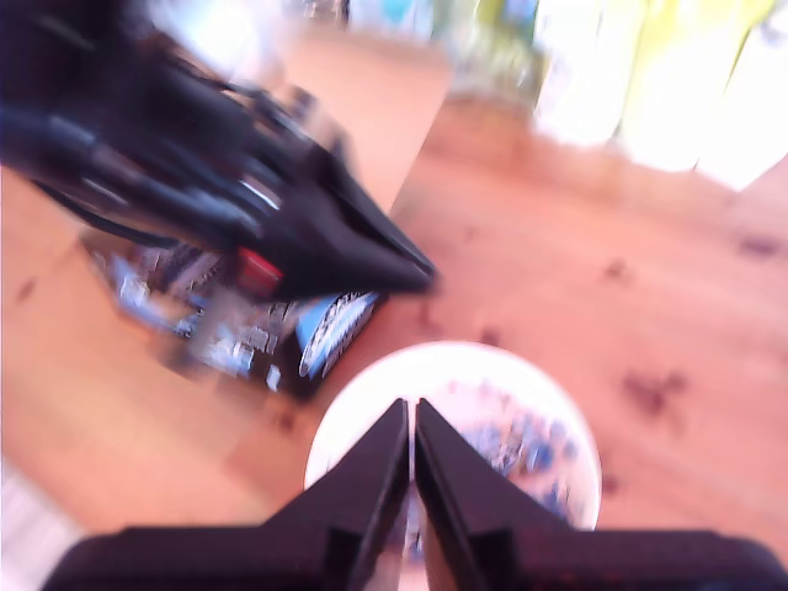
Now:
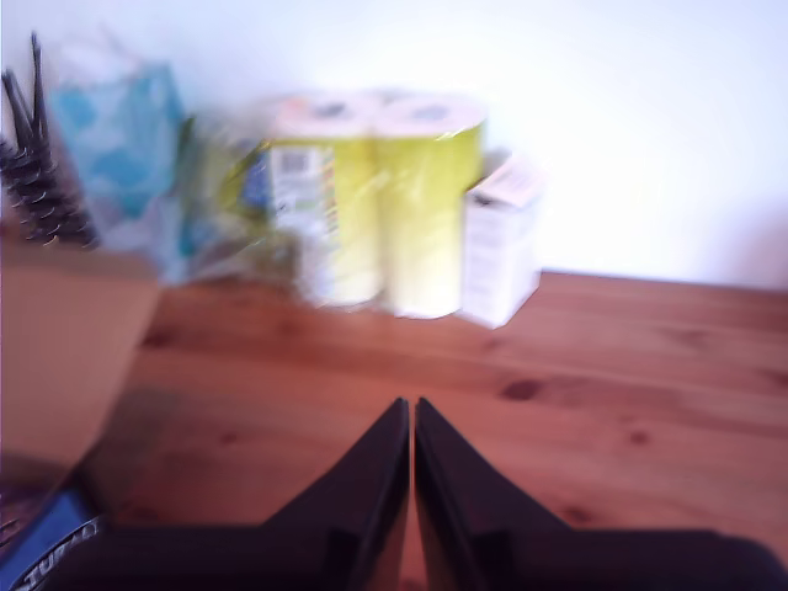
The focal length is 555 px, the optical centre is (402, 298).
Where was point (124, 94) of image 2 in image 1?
out of view
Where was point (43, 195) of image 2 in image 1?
out of view
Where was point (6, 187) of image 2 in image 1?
out of view
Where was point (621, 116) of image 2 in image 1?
out of view
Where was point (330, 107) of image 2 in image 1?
out of view
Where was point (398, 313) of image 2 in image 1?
[635, 159]
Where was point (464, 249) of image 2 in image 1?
[733, 97]
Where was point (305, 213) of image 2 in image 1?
[574, 33]
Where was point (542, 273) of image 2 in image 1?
out of view
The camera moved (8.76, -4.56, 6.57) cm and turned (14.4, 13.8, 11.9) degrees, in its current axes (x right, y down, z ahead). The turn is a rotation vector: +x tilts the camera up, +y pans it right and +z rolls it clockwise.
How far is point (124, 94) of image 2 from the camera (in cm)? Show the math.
Match in image 1: out of view, so can't triangulate
Depth by eye ≈ 60.2 cm
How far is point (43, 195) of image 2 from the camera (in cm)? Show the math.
Match in image 1: out of view, so can't triangulate
Depth by eye ≈ 76.9 cm
